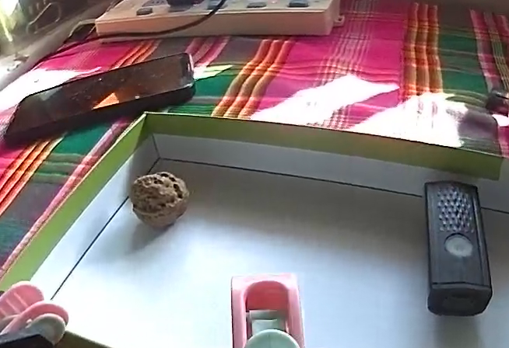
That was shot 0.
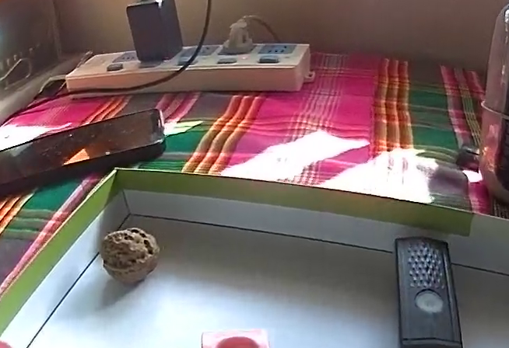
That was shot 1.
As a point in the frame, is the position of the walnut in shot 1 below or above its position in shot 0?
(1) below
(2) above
1
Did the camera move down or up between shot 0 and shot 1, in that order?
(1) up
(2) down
1
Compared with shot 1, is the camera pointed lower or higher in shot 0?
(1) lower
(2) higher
1
